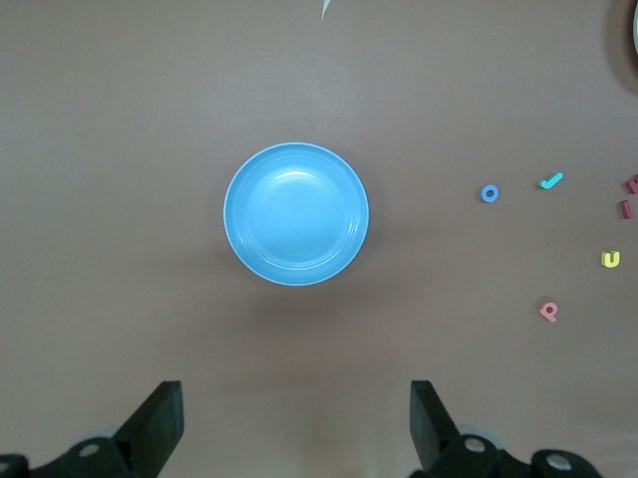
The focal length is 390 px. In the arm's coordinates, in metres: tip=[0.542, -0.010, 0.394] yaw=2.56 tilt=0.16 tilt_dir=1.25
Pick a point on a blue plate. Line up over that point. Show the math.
Blue plate: pixel (295, 204)
Spot straight below the gripper: (303, 221)
Offset right in the image ~ -0.010 m
Offset up in the image ~ 0.024 m
Image right, in the arm's axes = (cos(yaw), sin(yaw)) = (cos(2.56), sin(2.56)) = (-0.836, 0.549)
Image up, in the arm's axes = (-sin(yaw), cos(yaw)) = (-0.549, -0.836)
Move = offset right * image right + offset up * image up = -0.010 * (-0.836, 0.549) + 0.024 * (-0.549, -0.836) = (-0.005, -0.026) m
Target = tip + move = (0.542, -0.010) + (-0.005, -0.026) = (0.537, -0.036) m
Length of the move = sqrt((-0.005)**2 + (-0.026)**2) = 0.026 m
Lined up before the move (within 0.02 m)? 0.026 >= 0.02, so no
